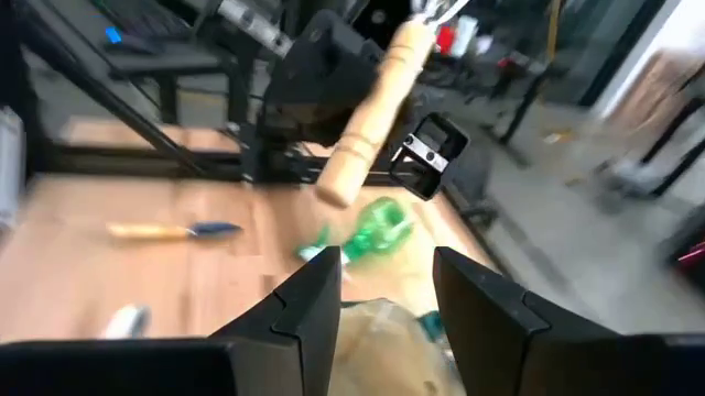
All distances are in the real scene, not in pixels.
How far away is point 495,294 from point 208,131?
31.51 inches

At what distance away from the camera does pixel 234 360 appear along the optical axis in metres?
0.034

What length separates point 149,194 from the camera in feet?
1.912

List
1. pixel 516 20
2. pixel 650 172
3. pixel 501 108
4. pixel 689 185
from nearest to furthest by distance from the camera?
pixel 689 185, pixel 650 172, pixel 516 20, pixel 501 108

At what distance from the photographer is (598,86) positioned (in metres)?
4.506

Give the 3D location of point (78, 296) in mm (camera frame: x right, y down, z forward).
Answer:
(-336, 117, 422)

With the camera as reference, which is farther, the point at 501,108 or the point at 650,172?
the point at 501,108

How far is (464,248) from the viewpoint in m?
0.676

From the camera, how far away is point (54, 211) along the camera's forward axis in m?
0.508

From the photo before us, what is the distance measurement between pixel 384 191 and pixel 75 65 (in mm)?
550

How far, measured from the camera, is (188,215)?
0.570m

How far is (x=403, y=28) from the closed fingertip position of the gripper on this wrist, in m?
0.109

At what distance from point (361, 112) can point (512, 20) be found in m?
4.480

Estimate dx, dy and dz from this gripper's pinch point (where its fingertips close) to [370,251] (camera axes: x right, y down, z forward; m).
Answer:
(0.008, 0.067, 0.473)

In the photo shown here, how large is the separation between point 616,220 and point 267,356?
11.317 feet

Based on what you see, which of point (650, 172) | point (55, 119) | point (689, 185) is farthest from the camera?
point (650, 172)

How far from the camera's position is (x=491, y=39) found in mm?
2682

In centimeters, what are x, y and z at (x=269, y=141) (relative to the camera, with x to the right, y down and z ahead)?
(-16.2, -10.4, 64.5)

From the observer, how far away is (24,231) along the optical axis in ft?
1.546

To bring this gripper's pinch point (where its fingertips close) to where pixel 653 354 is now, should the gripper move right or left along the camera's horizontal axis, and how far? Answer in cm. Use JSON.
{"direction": "right", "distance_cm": 2.0}

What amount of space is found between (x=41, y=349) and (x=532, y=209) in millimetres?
2901

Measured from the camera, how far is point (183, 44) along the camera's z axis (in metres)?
0.933

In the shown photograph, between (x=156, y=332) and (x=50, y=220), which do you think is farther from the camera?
(x=50, y=220)

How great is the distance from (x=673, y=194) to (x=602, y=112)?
171.3cm

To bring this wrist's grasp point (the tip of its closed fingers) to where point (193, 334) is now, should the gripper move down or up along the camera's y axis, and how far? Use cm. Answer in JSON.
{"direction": "down", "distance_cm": 15.1}

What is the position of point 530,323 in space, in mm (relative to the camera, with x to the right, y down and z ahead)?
(29, 21, 61)

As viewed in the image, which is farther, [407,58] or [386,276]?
[386,276]
